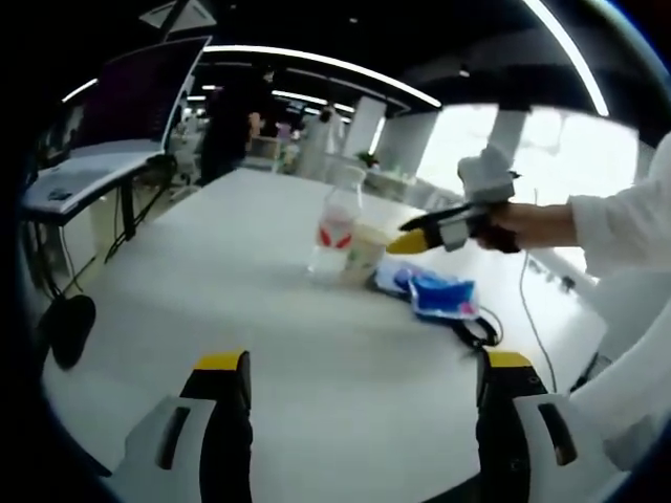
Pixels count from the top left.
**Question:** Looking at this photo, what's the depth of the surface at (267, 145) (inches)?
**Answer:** 88.3in

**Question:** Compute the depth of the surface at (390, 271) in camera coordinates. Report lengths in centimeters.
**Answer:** 42.4cm

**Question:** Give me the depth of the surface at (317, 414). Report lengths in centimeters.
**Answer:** 16.1cm

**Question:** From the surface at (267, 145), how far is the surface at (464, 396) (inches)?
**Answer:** 110.0in

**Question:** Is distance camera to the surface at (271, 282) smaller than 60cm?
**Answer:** yes

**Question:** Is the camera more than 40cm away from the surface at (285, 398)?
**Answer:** no

